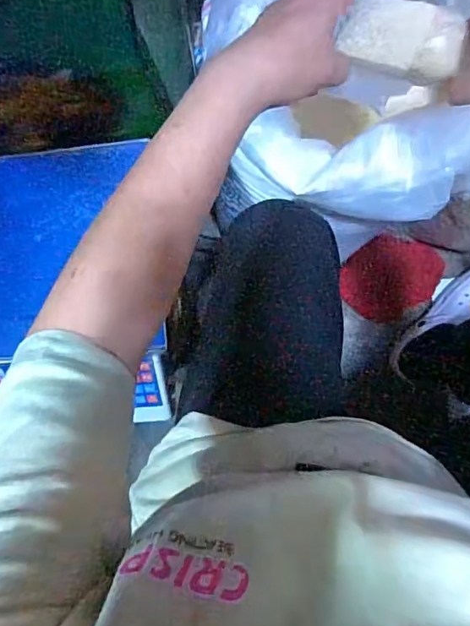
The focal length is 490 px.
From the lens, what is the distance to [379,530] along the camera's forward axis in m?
0.25

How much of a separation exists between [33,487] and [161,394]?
1.131 feet

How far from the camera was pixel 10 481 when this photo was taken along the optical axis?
8.73 inches

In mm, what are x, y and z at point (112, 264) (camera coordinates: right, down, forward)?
(-72, -29, 286)

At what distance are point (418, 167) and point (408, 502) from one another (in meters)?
0.35

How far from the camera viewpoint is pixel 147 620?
0.615 ft

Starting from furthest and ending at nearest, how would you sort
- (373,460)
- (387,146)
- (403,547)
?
(387,146), (373,460), (403,547)

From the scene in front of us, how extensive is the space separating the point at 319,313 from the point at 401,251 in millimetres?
365

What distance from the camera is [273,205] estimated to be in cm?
55.9

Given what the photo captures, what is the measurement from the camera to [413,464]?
43.4 centimetres

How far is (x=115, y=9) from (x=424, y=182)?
37.4 cm

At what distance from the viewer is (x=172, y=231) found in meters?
0.30

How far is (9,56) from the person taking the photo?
0.47 m

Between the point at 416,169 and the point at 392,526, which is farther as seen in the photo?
the point at 416,169

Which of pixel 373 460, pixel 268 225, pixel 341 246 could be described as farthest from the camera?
pixel 341 246

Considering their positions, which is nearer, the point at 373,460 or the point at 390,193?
the point at 373,460

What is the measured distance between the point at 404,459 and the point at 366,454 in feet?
0.14

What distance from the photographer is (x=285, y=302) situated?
0.58 m

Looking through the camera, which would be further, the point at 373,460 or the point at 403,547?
the point at 373,460

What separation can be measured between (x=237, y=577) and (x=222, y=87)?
26.5 cm

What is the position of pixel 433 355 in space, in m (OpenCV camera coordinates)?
(0.320, 0.067, 0.821)

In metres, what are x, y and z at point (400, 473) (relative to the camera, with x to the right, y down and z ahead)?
(0.132, 0.128, 0.408)

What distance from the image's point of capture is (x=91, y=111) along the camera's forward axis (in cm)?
56.5
